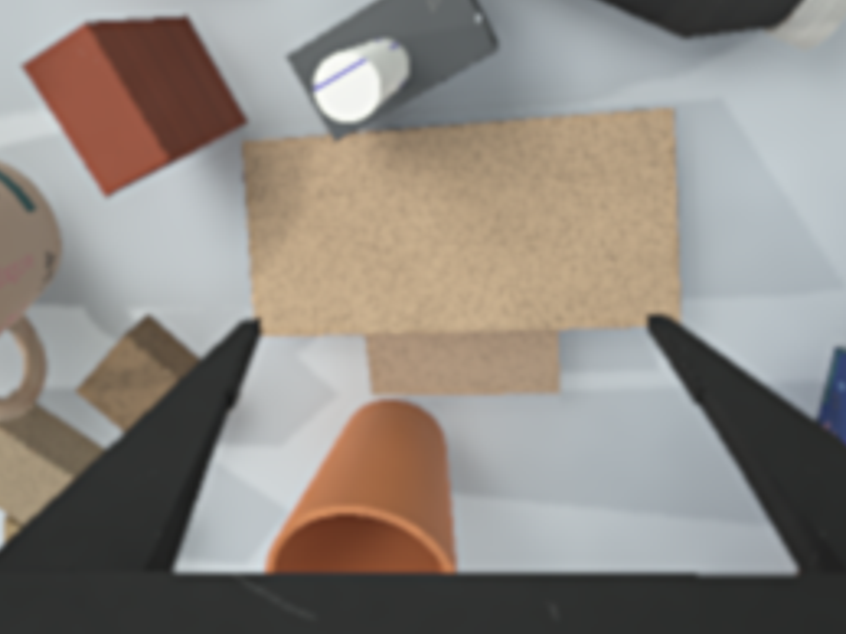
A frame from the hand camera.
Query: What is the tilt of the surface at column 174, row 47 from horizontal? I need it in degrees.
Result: 90
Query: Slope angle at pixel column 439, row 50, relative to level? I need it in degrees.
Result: 0
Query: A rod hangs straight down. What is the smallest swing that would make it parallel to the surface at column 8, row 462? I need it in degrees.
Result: 90
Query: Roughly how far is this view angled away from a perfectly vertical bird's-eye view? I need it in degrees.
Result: 25
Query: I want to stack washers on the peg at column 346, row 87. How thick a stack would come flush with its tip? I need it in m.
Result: 0.06
